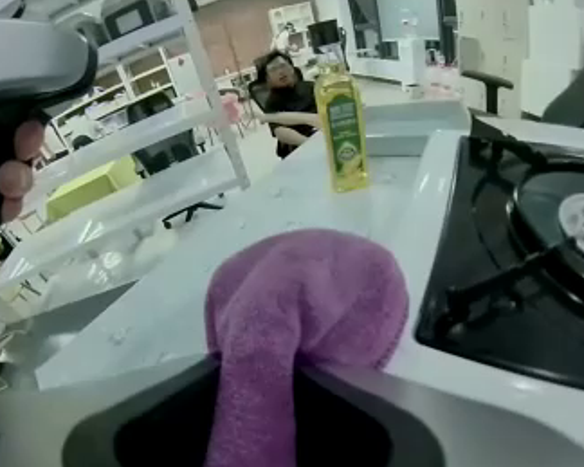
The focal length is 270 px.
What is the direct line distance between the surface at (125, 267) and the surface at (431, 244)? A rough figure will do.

7ft

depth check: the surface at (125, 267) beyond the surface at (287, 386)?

Yes

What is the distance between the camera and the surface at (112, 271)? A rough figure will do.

6ft

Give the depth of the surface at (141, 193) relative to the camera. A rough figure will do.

5ft

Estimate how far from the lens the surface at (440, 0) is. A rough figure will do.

10ft

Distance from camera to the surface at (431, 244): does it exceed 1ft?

No

